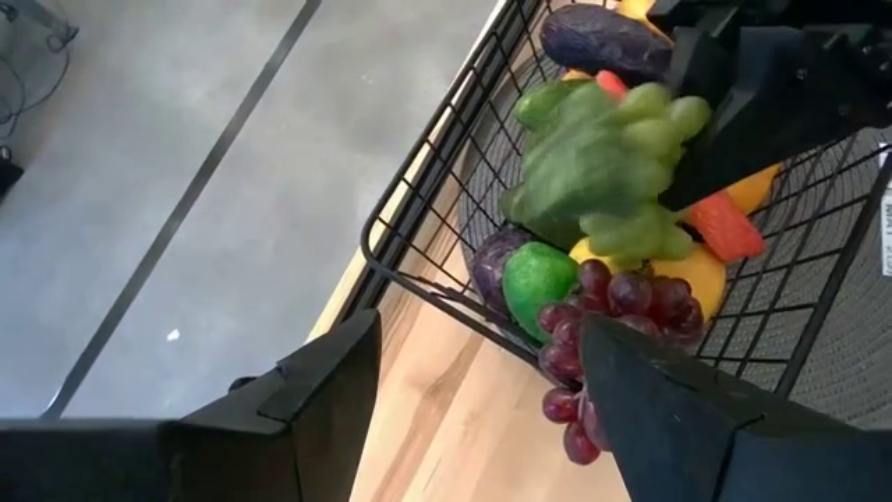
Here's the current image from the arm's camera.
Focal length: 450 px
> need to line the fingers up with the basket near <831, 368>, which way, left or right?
The basket? right.
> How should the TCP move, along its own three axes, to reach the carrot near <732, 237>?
You'd move 161 mm to the right, 27 mm down and 163 mm forward.
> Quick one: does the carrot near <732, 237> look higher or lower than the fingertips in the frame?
In the frame, the carrot near <732, 237> appears higher than the fingertips.
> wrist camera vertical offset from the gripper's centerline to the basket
Just 111 mm down.
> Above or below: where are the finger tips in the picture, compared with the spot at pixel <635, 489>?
In the picture, the finger tips are above the spot at pixel <635, 489>.
